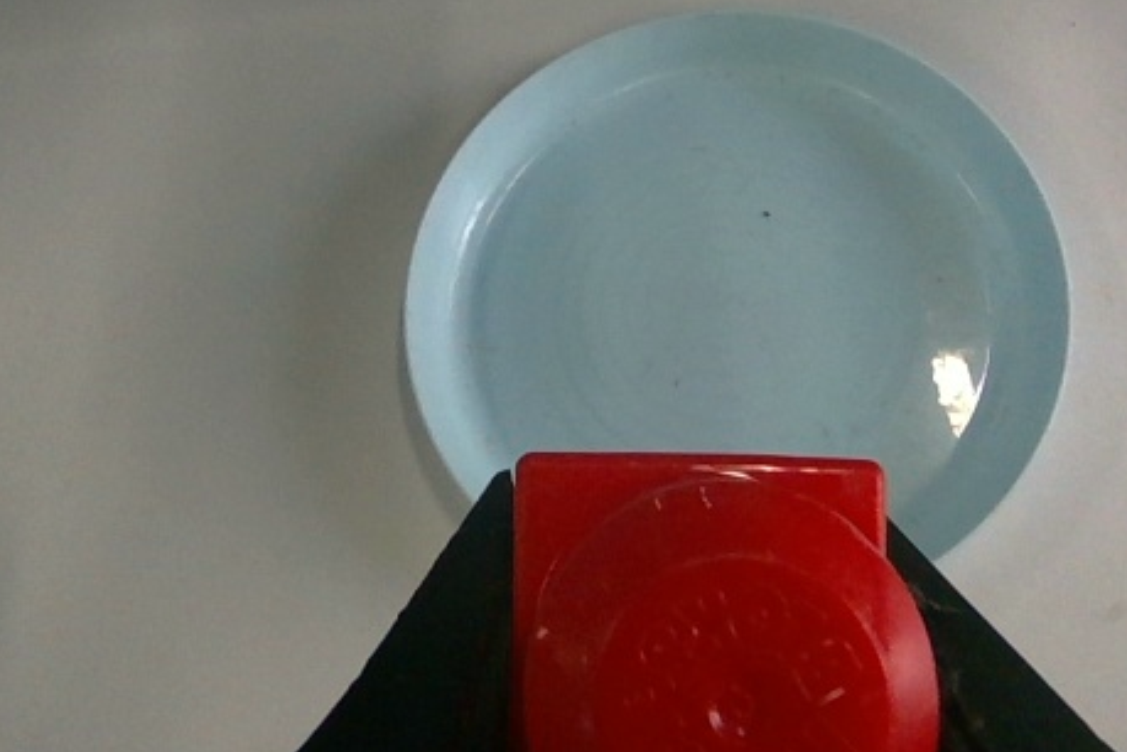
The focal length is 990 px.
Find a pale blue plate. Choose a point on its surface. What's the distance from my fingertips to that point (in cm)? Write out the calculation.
Where the fingertips would meet: at (666, 509), depth ~ 10.1 cm
Pale blue plate: at (747, 234), depth ~ 29.8 cm
Forward = object depth - fingertip depth = 29.8 - 10.1 = 19.7 cm
Right of the fingertips ~ 4.2 cm
Down from the fingertips ~ -3.9 cm
Total distance = sqrt(forward**2 + right**2 + down**2) = sqrt(19.7**2 + 4.2**2 + (-3.9)**2) = 20.5 cm
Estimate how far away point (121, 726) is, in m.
0.266
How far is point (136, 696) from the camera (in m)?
0.268
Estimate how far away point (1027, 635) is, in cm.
24.5
